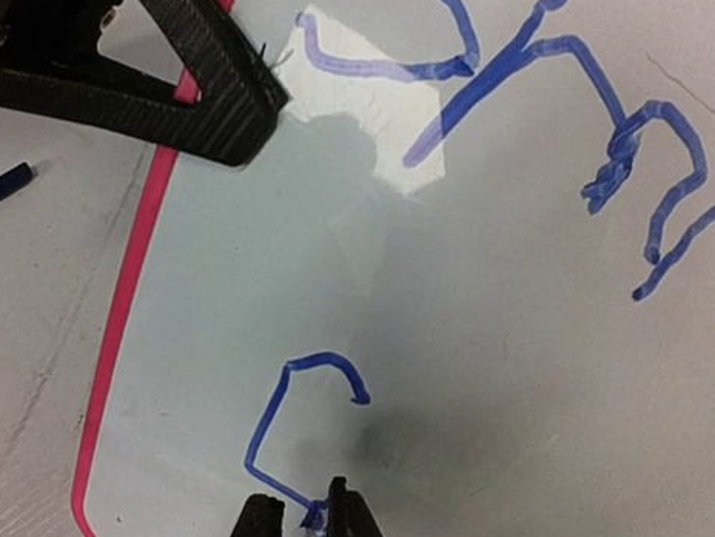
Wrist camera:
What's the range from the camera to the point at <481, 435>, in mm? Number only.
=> 125
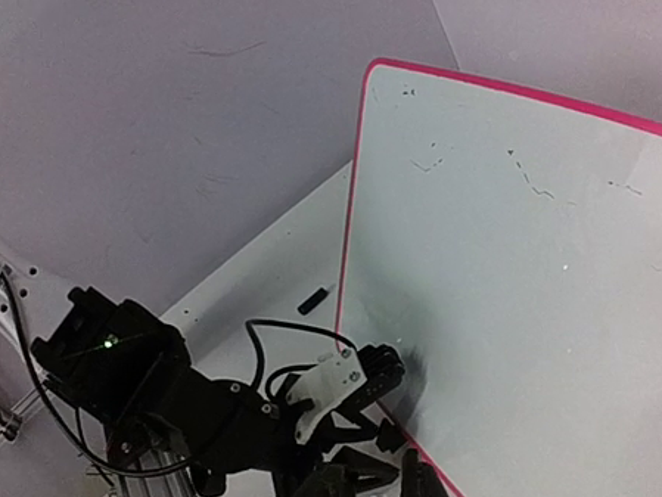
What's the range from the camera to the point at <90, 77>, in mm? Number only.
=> 646
